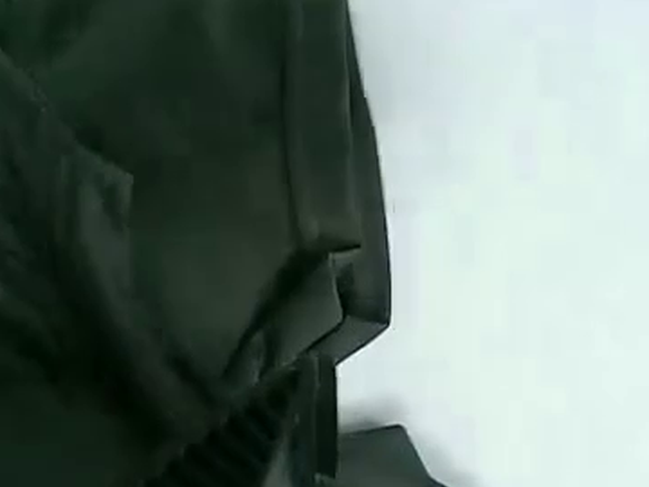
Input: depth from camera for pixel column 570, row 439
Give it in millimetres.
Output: 211 millimetres
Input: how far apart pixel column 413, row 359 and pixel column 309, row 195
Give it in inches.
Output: 2.0 inches
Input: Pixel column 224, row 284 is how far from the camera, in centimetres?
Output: 19.2 centimetres
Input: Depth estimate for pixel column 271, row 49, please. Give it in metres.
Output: 0.204 metres
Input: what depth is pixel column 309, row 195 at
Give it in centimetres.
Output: 19.5 centimetres
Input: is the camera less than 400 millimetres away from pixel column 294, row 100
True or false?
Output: True
